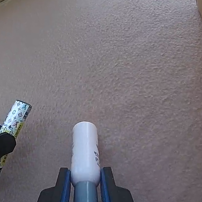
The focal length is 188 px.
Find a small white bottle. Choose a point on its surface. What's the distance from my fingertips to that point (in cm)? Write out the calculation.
Where the fingertips would meet: at (86, 176), depth ≈ 12.9 cm
Small white bottle: at (84, 154), depth ≈ 12.5 cm
Ahead = object depth − fingertip depth = 12.5 − 12.9 = -0.4 cm
Right of the fingertips ≈ -0.1 cm
Down from the fingertips ≈ -1.6 cm
Distance = √(ahead² + right² + down²) = √((-0.4)² + (-0.1)² + (-1.6)²) = 1.7 cm
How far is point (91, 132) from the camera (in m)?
0.141
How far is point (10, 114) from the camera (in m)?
0.170
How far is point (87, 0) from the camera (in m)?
0.246
